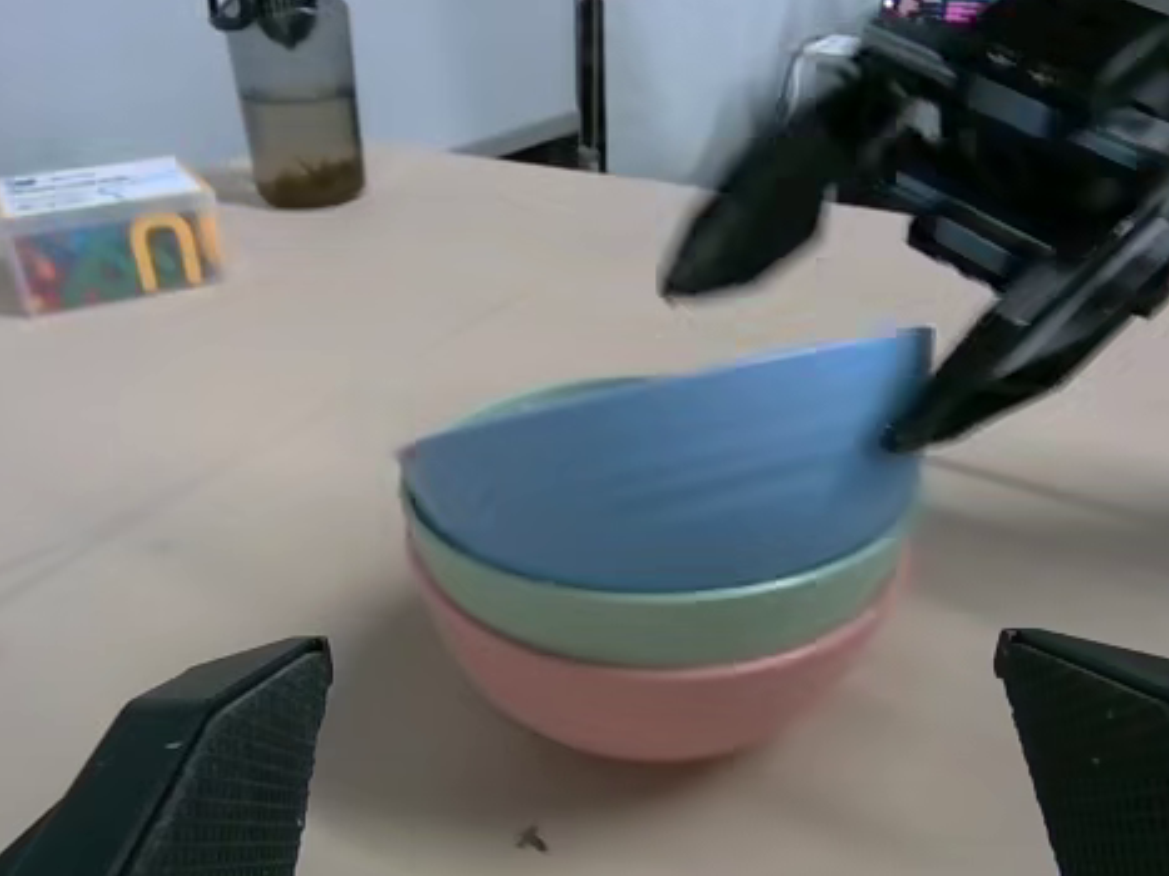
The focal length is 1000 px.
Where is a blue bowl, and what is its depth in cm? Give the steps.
Position in the image: (739, 476)
Edge pixels: (439, 530), (882, 448)
Size in the image = √((882 - 439)² + (530 - 448)²) = 451 px
Physical size ≈ 9.6 cm
Depth = focal length × physical size / size in the image = 1000 × 9.6 / 451 = 21.3 cm
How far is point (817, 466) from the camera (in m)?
0.20
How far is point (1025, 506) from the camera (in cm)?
35.9
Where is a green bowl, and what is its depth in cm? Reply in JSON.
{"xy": [772, 616], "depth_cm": 21.0}
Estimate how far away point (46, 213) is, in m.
0.53
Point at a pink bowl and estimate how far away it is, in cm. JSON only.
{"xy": [594, 709], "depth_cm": 22.6}
